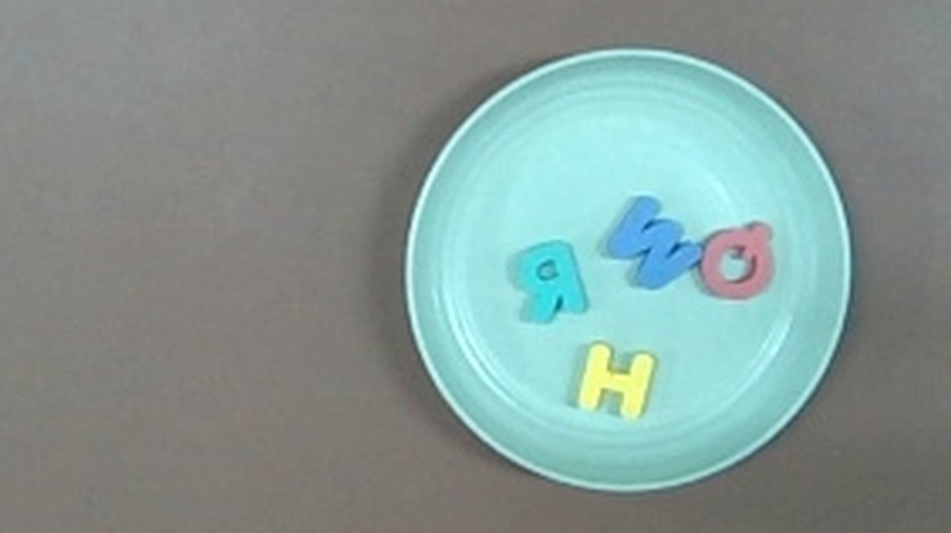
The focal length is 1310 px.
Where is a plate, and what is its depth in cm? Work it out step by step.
Position in the image: (625, 247)
Endpoints: (406, 271), (848, 271)
Size in the image = 848 − 406 = 442 px
Physical size ≈ 20.0 cm
Distance from the camera = focal length × physical size ÷ size in the image = 1310 × 20.0 ÷ 442 = 59.3 cm
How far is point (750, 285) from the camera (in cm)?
60.3
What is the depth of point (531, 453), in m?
0.603
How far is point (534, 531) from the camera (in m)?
0.626
